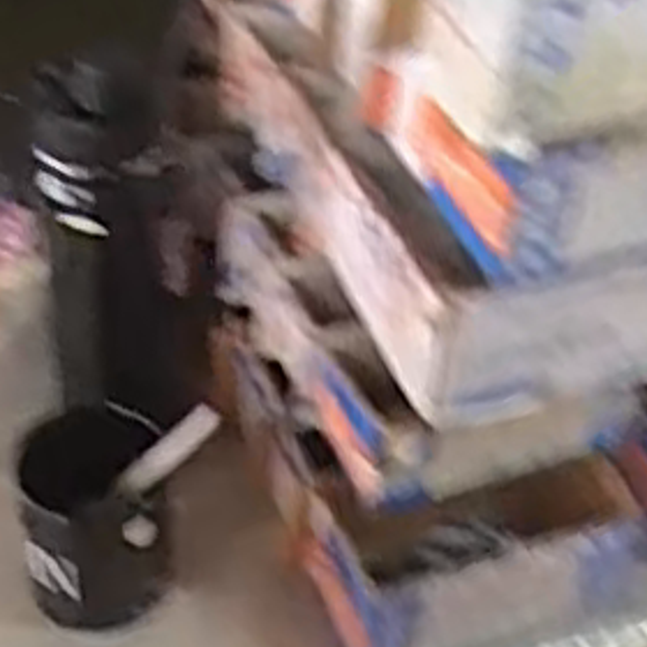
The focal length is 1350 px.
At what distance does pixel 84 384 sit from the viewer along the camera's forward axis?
0.79m

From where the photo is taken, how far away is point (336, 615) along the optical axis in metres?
0.70

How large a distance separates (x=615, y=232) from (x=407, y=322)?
0.336ft

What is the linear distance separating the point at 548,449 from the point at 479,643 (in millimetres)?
120

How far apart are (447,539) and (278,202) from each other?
0.21m

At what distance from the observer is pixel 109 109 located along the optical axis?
0.66 m

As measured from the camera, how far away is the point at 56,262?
0.78 metres

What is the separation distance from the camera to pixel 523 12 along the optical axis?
1.543 ft

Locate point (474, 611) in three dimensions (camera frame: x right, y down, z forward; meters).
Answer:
(0.080, 0.153, 0.725)

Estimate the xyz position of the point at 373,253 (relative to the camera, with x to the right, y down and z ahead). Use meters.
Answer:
(0.023, -0.033, 0.642)

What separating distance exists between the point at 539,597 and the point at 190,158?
323mm

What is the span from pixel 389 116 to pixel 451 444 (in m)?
0.16

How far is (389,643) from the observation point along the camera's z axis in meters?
0.71

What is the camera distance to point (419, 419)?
64.2 centimetres

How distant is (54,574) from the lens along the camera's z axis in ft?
2.29

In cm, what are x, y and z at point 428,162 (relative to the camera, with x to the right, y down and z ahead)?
(4.9, -7.5, 63.7)

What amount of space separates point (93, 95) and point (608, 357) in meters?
0.28

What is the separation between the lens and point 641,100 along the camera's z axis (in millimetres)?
519
